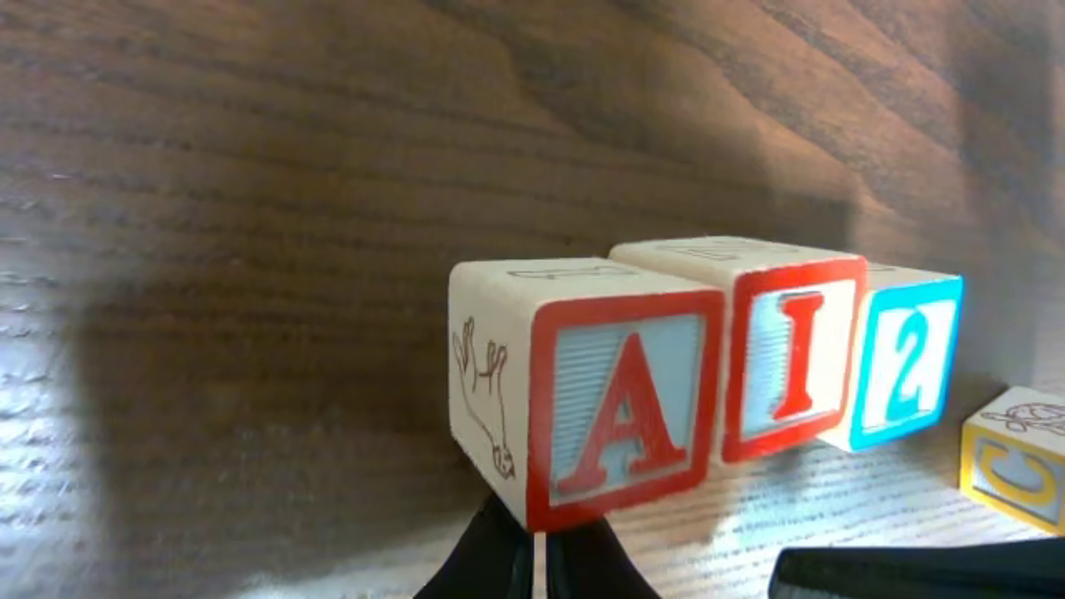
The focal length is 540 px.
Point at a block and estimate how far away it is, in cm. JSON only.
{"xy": [586, 333], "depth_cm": 6.2}
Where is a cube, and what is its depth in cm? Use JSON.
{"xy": [1010, 476], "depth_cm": 16.7}
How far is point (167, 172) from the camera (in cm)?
6.7
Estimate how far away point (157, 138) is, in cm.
6.6
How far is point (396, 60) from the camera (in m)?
0.076
